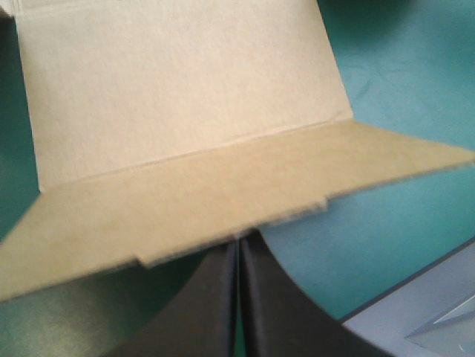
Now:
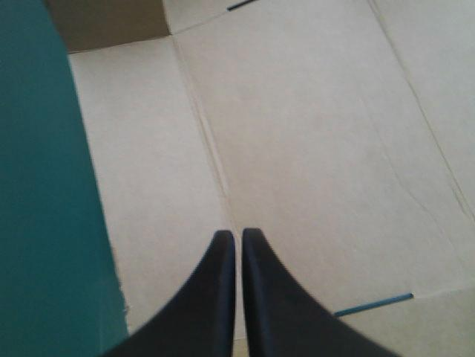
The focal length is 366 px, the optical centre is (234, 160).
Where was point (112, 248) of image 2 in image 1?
out of view
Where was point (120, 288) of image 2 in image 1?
out of view
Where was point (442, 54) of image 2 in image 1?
out of view
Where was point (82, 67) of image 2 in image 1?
out of view
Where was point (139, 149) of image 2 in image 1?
out of view
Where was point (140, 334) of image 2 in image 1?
on the gripper
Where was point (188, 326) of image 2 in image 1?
on the gripper
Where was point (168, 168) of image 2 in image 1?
out of view
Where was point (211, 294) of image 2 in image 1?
on the gripper
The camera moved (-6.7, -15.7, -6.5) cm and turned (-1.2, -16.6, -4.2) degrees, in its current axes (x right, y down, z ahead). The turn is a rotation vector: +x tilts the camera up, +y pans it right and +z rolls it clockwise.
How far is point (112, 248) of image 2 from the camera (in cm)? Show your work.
Same point in image 1: out of view, so can't triangulate
Depth: about 33.1 cm
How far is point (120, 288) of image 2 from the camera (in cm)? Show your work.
Same point in image 1: out of view, so can't triangulate
Depth: about 32.3 cm
